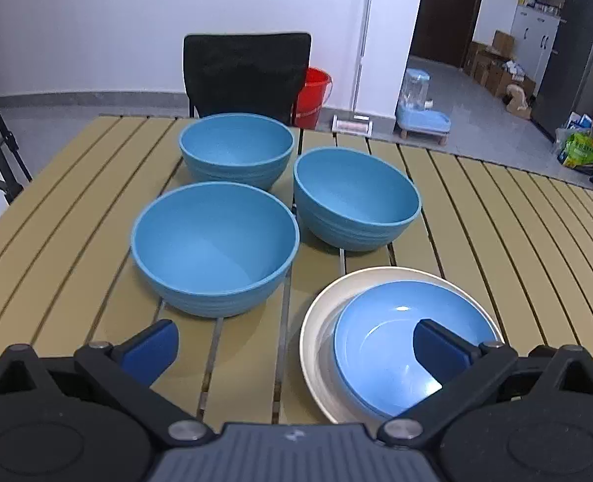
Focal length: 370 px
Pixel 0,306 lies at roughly 11.6 inches from the camera.
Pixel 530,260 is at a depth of 17.4 inches.
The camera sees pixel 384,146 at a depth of 24.8 inches.
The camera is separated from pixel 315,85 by 56.8 inches.
